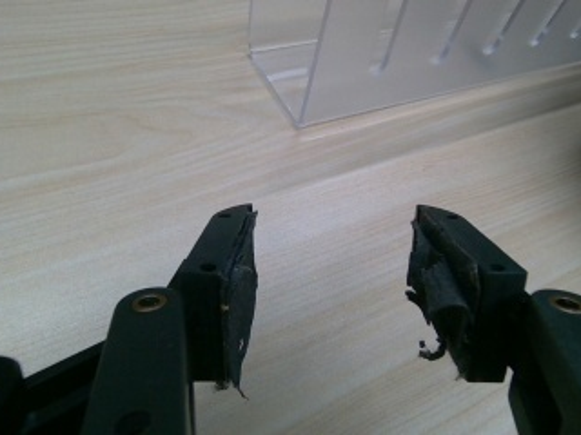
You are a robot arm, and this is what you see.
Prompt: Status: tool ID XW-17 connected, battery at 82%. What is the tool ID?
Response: The tool ID is XW-17.

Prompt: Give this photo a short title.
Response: Open gripper above a wooden surface

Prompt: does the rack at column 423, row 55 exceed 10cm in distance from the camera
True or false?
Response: True

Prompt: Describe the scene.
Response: Two black gripper fingers with worn, torn padding reach in from the bottom of the view, with nothing held between them. Beyond them, a clear plastic piece with a row of slots sits on a pale wood-grain surface.

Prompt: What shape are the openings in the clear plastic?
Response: They are long, narrow slots with rounded ends.

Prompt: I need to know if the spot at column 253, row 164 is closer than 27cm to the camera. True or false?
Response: True

